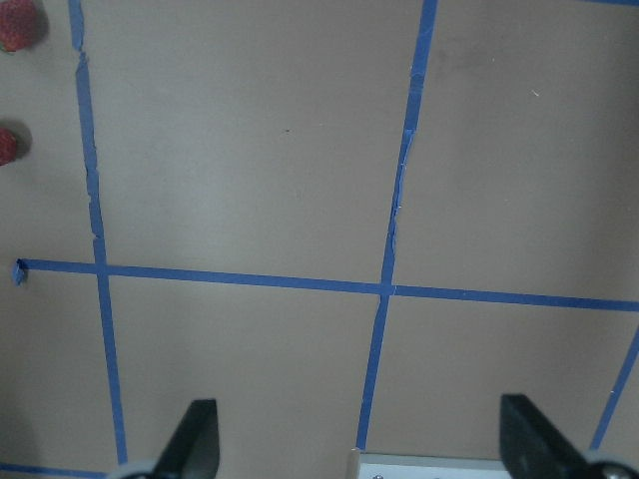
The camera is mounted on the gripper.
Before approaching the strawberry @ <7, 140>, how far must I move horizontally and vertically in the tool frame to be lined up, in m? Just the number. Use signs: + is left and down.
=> (0.244, -0.113)
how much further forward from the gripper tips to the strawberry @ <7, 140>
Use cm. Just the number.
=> 18.7
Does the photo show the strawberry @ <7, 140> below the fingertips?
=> no
